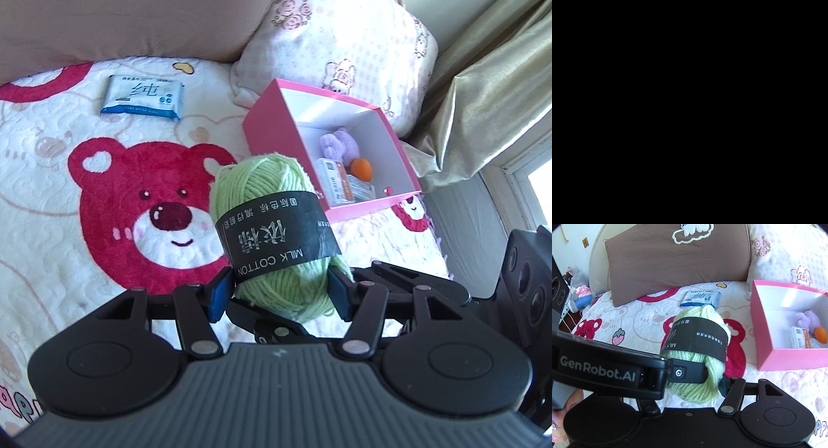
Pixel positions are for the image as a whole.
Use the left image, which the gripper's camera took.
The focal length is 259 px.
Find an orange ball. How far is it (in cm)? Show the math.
Location: (362, 168)
Endpoints: (350, 163), (373, 175)
Apparent size = √((373 − 350)² + (175 − 163)²) = 26 px
True size ≈ 4.9 cm
Distance = focal length × true size ÷ apparent size = 259 × 4.9 ÷ 26 = 48.8 cm
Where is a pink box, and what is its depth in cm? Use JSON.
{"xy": [276, 138], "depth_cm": 33.9}
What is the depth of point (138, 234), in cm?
25.8
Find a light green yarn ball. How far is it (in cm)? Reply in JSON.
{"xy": [273, 220], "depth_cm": 13.1}
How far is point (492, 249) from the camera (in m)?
0.75
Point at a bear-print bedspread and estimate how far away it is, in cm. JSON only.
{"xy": [103, 193], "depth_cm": 25.0}
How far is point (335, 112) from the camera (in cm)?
46.7
